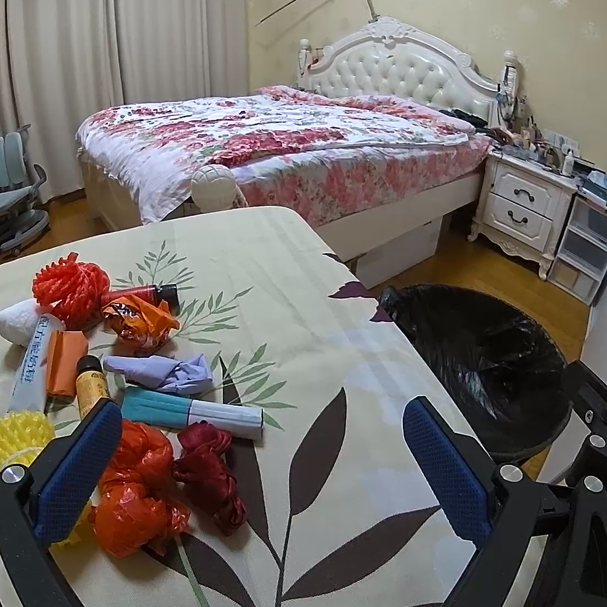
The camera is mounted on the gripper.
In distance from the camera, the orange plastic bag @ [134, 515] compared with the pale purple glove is closer.
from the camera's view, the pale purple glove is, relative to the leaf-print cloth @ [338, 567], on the left.
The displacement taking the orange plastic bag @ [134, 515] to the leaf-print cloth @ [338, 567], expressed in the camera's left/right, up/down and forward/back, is 96 mm to the right, 36 mm down and 5 mm forward.
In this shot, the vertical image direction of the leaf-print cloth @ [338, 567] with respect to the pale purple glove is down.
